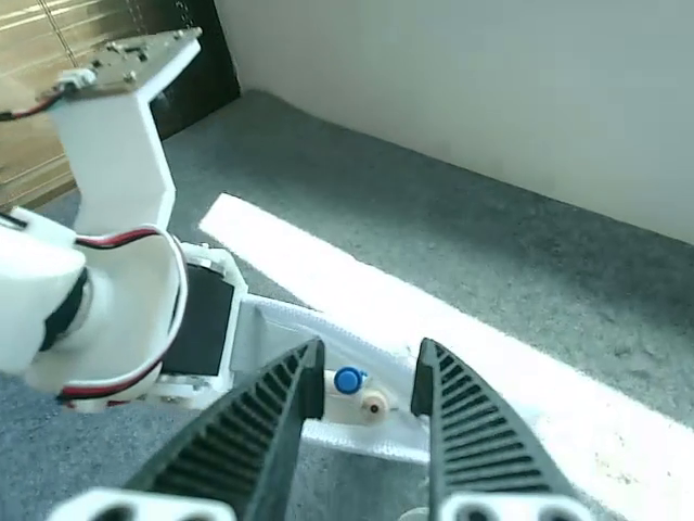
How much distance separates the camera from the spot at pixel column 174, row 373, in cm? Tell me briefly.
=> I'd estimate 13.8 cm.
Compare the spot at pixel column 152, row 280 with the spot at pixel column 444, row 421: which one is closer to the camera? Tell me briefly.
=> The closer one is the spot at pixel column 444, row 421.
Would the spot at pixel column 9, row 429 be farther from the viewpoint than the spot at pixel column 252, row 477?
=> Yes
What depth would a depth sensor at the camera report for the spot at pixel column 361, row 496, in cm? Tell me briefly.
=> Close to 31.1 cm.
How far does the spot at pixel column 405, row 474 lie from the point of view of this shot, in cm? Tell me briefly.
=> Its depth is about 31.7 cm.
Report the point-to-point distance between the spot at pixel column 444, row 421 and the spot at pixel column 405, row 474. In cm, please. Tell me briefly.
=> About 24.7 cm apart.
